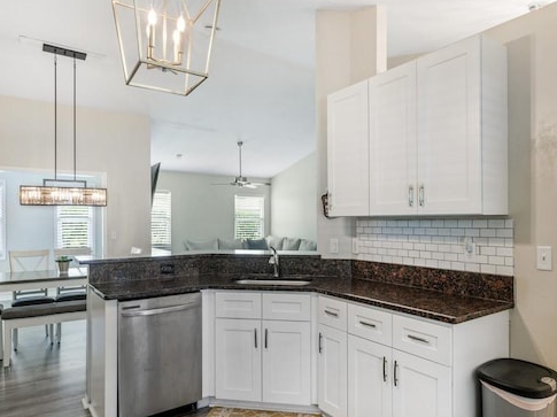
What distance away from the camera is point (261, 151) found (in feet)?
25.8

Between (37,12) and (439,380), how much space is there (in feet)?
13.8

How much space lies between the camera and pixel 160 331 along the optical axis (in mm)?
2602

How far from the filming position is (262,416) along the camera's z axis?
2659mm

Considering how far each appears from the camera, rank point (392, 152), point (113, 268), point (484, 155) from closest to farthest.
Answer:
point (484, 155) → point (392, 152) → point (113, 268)

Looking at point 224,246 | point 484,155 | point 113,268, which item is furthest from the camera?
point 224,246

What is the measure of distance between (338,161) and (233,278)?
125cm

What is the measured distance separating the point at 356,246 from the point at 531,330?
1.37 m

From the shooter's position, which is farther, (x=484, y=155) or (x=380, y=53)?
(x=380, y=53)

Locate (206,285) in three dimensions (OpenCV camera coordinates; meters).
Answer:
(-0.52, 0.55, 2.80)

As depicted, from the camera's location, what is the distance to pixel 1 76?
15.2 feet

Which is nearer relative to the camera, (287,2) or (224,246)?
(287,2)

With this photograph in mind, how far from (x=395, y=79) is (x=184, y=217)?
700 centimetres

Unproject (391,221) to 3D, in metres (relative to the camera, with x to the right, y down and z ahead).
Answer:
(0.84, 0.10, 2.89)

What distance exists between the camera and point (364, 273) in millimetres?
3057

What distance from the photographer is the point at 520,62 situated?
2.14 meters

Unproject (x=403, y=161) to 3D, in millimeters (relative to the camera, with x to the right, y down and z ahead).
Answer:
(771, -286, 2393)

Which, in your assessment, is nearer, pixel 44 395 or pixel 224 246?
pixel 44 395

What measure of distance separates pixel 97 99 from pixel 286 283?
13.1ft

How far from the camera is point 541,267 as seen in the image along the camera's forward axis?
201cm

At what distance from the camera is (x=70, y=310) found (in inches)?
156

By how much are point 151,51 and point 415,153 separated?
5.01 feet

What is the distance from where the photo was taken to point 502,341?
2092 millimetres
